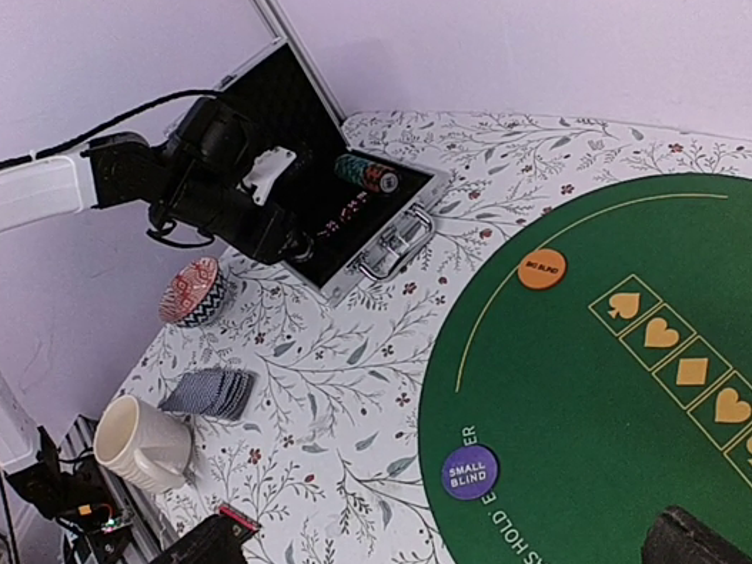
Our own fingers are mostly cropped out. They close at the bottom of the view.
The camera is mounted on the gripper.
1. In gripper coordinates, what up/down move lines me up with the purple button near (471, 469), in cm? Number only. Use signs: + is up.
-19.9
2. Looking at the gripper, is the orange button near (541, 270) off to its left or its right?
right
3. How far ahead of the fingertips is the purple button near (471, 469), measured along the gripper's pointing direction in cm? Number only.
21.8
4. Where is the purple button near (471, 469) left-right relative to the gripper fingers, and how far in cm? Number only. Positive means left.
-2.7
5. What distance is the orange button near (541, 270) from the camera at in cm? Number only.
47.6
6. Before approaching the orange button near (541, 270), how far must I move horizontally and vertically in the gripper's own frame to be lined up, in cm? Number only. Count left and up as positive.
[-10.3, -9.2]
